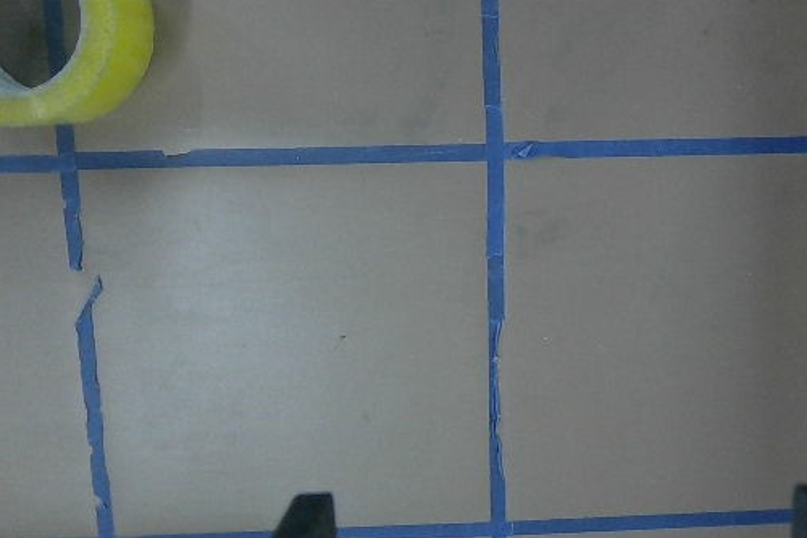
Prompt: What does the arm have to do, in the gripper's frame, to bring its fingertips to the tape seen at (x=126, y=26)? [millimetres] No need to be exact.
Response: Looks like 205 mm to the left, 138 mm up and 238 mm forward.

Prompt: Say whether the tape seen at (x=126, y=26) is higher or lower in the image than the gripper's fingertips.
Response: In the image, the tape seen at (x=126, y=26) appears higher than the gripper's fingertips.

